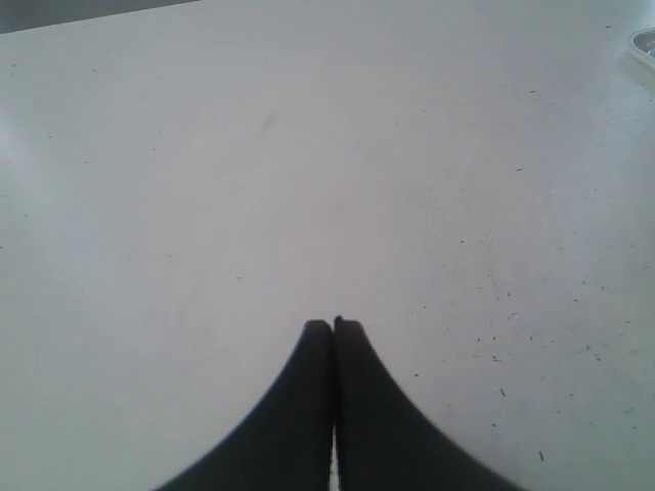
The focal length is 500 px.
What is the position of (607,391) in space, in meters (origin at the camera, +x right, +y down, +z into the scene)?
(0.126, 0.076, 0.228)

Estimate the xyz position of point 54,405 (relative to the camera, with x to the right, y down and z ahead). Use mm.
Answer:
(-134, 90, 252)

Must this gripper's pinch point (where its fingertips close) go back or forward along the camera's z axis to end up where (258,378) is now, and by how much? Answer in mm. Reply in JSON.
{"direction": "forward", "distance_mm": 132}

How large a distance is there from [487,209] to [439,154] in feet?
0.22

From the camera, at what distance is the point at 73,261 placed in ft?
1.06

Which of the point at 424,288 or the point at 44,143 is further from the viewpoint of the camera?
the point at 44,143

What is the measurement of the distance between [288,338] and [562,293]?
14.7 cm

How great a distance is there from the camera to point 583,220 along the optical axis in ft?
1.01

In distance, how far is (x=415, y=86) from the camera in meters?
0.45

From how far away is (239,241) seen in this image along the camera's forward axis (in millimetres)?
325

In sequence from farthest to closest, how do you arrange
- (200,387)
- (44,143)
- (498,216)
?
(44,143) → (498,216) → (200,387)

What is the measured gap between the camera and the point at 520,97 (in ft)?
1.36

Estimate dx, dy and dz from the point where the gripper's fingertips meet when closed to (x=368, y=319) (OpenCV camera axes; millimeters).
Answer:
(22, 21, 153)

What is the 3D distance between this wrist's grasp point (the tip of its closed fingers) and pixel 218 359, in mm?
158

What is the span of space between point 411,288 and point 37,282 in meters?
0.23

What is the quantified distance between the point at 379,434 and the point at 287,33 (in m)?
0.55

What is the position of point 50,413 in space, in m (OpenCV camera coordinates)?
(-0.134, 0.093, 0.249)

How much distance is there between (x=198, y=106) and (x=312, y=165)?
0.14 metres

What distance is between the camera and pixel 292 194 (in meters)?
0.35

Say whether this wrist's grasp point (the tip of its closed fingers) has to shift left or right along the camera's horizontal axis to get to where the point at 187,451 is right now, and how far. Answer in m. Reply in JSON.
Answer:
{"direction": "left", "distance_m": 0.063}

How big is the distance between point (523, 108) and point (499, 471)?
0.28 metres

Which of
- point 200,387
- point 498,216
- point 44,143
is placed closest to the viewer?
point 200,387

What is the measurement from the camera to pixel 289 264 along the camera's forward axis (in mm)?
307

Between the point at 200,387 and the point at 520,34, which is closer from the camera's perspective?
the point at 200,387

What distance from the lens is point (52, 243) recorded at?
1.106ft

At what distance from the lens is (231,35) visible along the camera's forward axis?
56.5 cm

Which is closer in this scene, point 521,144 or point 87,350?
point 87,350
